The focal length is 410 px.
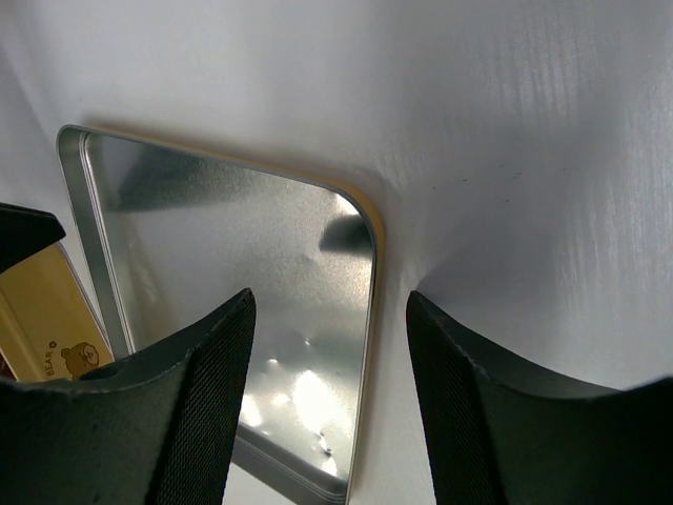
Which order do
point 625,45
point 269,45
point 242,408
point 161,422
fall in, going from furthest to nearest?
point 242,408, point 269,45, point 625,45, point 161,422

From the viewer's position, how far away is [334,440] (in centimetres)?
20.5

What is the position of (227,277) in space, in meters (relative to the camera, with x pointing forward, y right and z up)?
(0.199, -0.053, -0.012)

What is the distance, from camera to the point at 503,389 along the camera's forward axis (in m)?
0.07

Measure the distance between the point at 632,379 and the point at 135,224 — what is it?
0.751 feet

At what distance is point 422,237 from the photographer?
139 mm

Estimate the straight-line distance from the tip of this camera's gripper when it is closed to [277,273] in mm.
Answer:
40

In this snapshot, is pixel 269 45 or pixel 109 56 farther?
pixel 109 56

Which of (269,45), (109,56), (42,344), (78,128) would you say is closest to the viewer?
(269,45)

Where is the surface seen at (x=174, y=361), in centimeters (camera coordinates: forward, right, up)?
(8.3, -3.3, -2.2)

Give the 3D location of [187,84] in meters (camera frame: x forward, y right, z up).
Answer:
(0.166, -0.061, 0.068)

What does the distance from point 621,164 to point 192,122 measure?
15.3 centimetres

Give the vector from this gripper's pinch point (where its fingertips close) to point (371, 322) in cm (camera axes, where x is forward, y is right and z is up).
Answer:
(1.5, 1.6, -1.0)

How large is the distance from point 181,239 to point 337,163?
0.10 m

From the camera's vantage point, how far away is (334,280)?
165 mm

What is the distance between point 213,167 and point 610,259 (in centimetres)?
14.8

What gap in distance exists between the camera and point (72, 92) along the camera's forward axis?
208 mm

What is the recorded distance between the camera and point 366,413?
18.7 centimetres

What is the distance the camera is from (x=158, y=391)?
0.223 ft

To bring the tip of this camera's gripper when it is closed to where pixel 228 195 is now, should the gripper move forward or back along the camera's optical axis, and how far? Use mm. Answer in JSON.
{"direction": "forward", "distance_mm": 28}

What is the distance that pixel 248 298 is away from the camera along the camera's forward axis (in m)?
0.14

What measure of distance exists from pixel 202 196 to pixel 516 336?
0.14 meters

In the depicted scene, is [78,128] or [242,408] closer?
[78,128]

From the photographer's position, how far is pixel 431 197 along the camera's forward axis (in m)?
0.13

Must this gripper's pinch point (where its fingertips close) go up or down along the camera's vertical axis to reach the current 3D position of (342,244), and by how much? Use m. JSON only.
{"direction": "up", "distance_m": 0.021}

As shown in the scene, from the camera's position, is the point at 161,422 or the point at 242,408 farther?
the point at 242,408

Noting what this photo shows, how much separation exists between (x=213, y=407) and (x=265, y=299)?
94mm
